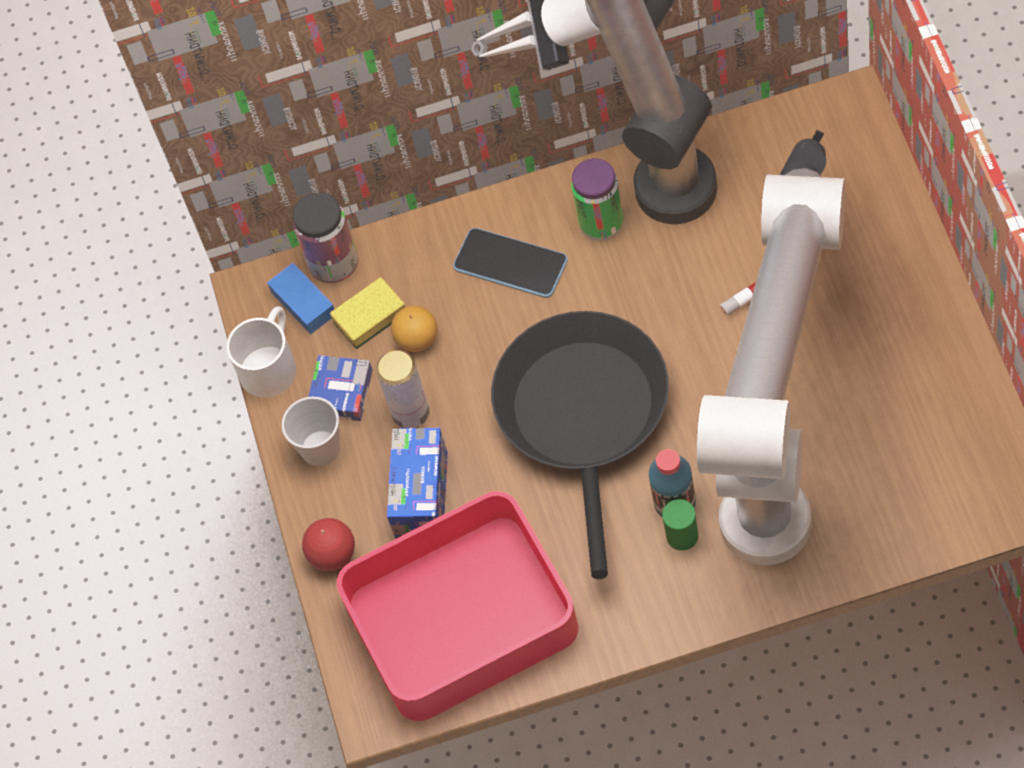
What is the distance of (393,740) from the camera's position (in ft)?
11.752

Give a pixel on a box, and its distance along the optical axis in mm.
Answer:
(342, 384), 3807 mm

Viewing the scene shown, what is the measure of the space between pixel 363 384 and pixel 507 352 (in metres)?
0.202

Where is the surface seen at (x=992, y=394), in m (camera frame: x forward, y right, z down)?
(3.710, 0.639, 0.014)

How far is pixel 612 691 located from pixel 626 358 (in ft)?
2.405

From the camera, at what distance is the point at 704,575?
363.7cm

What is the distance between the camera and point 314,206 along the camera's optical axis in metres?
3.821

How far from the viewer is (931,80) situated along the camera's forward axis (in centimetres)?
362.1

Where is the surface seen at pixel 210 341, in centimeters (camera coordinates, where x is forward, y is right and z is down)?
(471.6, -51.0, -7.2)

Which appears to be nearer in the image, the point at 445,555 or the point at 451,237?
the point at 445,555

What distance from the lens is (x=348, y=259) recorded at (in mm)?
3885

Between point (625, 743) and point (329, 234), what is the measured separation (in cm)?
98.4

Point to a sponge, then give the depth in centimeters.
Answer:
(367, 313), 385.5 centimeters

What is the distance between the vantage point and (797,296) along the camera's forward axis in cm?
342.0

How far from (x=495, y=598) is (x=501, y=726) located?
710mm

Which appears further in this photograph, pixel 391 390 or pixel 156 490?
pixel 156 490

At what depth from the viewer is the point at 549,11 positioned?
3.746 m

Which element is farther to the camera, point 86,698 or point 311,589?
point 86,698

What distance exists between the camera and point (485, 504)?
366.3 cm
